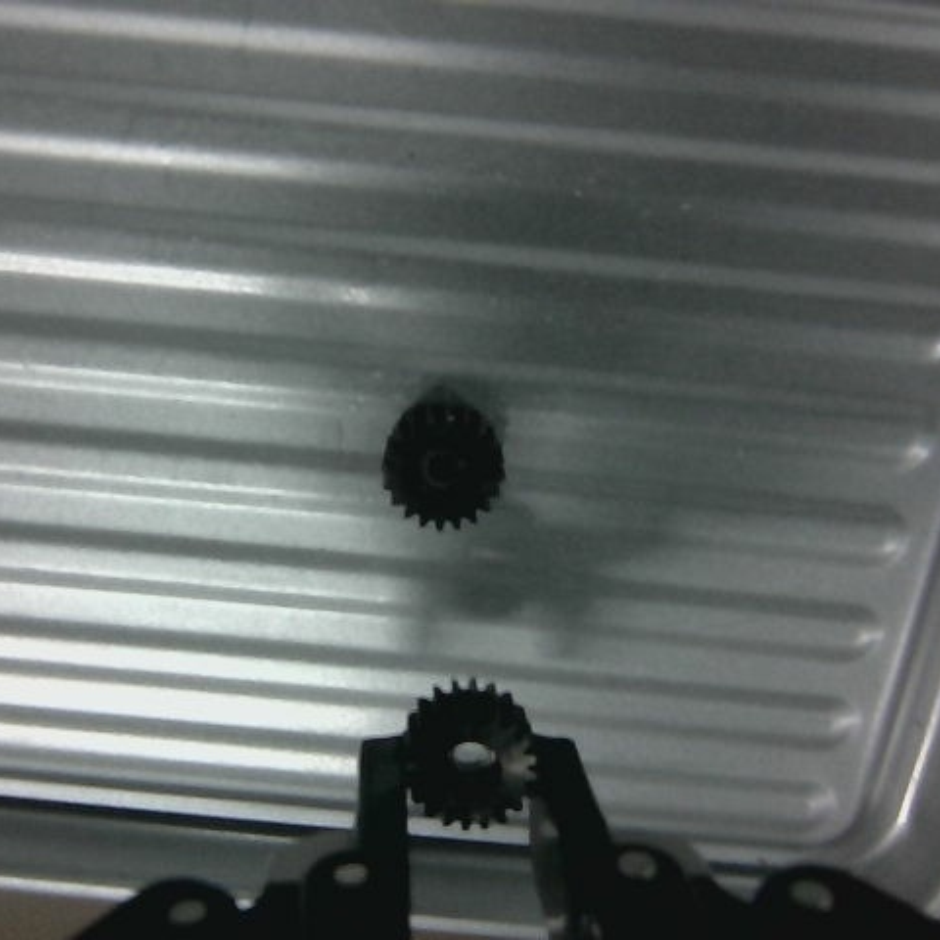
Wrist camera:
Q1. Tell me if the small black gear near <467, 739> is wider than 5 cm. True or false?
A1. false

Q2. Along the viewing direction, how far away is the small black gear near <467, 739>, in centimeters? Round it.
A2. 15

